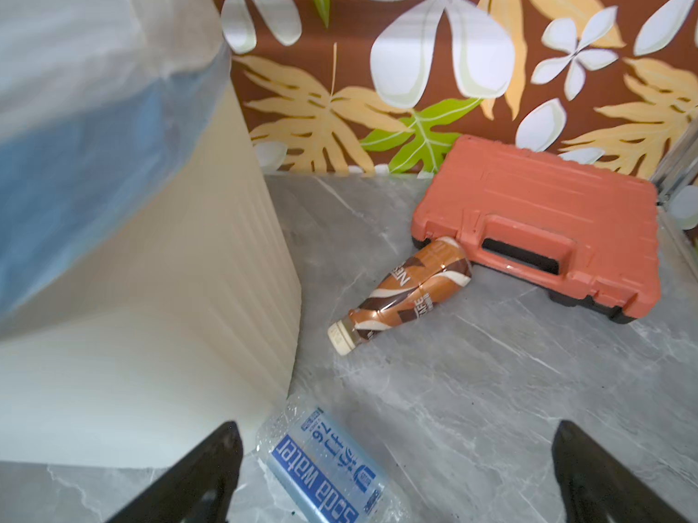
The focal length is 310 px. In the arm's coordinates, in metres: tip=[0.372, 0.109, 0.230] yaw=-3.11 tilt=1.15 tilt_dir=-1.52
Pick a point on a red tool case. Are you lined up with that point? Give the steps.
Red tool case: at (555, 221)
Where the gripper would land if lowered straight down: (402, 496)
Gap right in the picture: about 0.185 m
Gap up in the picture: about 0.237 m
Picture right, in the arm's axes = (cos(yaw), sin(yaw)) = (cos(-3.11), sin(-3.11)) = (-1.000, -0.032)
Picture up, in the arm's axes = (-sin(yaw), cos(yaw)) = (0.032, -1.000)
Move = gap right * picture right + gap up * picture up = 0.185 * (-1.000, -0.032) + 0.237 * (0.032, -1.000) = (-0.177, -0.243) m
Target = tip + move = (0.372, 0.109) + (-0.177, -0.243) = (0.195, -0.134) m
Length of the move = sqrt((-0.177)^2 + (-0.243)^2) = 0.301 m
Lined up (within 0.02 m)? 0.301 >= 0.02, so no
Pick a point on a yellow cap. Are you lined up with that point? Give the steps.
Yellow cap: at (337, 334)
Where the gripper would land if lowered straight down: (402, 496)
Gap right in the picture: about -0.062 m
Gap up in the picture: about 0.124 m
Picture right, in the arm's axes = (cos(yaw), sin(yaw)) = (cos(-3.11), sin(-3.11)) = (-1.000, -0.032)
Picture up, in the arm's axes = (-sin(yaw), cos(yaw)) = (0.032, -1.000)
Move = gap right * picture right + gap up * picture up = -0.062 * (-1.000, -0.032) + 0.124 * (0.032, -1.000) = (0.066, -0.122) m
Target = tip + move = (0.372, 0.109) + (0.066, -0.122) = (0.438, -0.013) m
Length of the move = sqrt(0.066^2 + (-0.122)^2) = 0.139 m
Lined up (within 0.02 m)? 0.139 >= 0.02, so no
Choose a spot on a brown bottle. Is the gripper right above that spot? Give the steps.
Brown bottle: at (423, 282)
Where the gripper would land if lowered straight down: (402, 496)
Gap right in the picture: about 0.027 m
Gap up in the picture: about 0.163 m
Picture right, in the arm's axes = (cos(yaw), sin(yaw)) = (cos(-3.11), sin(-3.11)) = (-1.000, -0.032)
Picture up, in the arm's axes = (-sin(yaw), cos(yaw)) = (0.032, -1.000)
Move = gap right * picture right + gap up * picture up = 0.027 * (-1.000, -0.032) + 0.163 * (0.032, -1.000) = (-0.022, -0.164) m
Target = tip + move = (0.372, 0.109) + (-0.022, -0.164) = (0.350, -0.055) m
Length of the move = sqrt((-0.022)^2 + (-0.164)^2) = 0.165 m
Lined up (within 0.02 m)? 0.165 >= 0.02, so no
